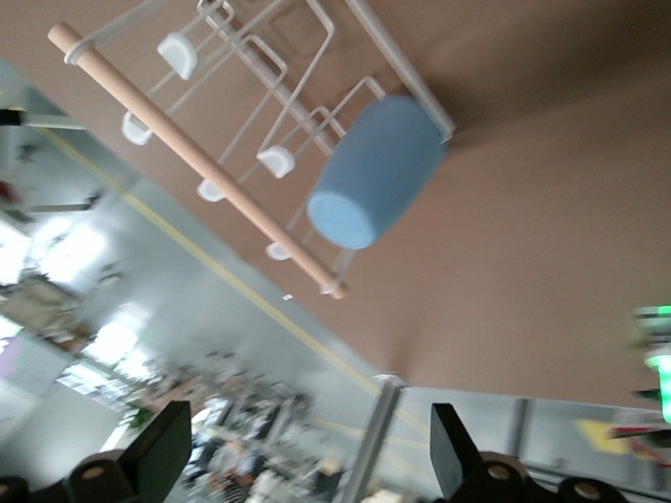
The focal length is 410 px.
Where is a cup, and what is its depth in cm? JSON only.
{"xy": [375, 173], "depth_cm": 27.9}
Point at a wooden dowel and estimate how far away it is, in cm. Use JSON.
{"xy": [189, 157], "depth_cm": 26.7}
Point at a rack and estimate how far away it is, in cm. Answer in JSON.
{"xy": [263, 65], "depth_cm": 39.4}
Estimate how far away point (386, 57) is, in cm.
33.6
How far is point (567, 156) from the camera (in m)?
0.341
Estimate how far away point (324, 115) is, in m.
0.411
